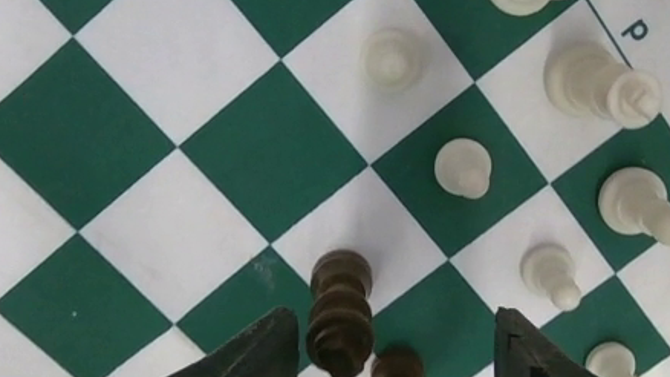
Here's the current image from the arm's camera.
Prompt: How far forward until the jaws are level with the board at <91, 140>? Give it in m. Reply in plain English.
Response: Counting only the direction the gripper points, the board is ahead of the jaw tips by 0.052 m.

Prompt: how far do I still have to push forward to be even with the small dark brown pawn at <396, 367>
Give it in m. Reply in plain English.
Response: Along the gripper's pointing direction, the small dark brown pawn at <396, 367> lies ahead of the fingertips by 0.017 m.

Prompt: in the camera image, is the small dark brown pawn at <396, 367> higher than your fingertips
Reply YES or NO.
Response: NO.

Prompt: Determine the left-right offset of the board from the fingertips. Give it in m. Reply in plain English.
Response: The horizontal offset in the image from the tool tip to the board is 0.083 m left.

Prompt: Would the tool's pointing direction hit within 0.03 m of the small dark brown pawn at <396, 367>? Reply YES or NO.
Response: NO

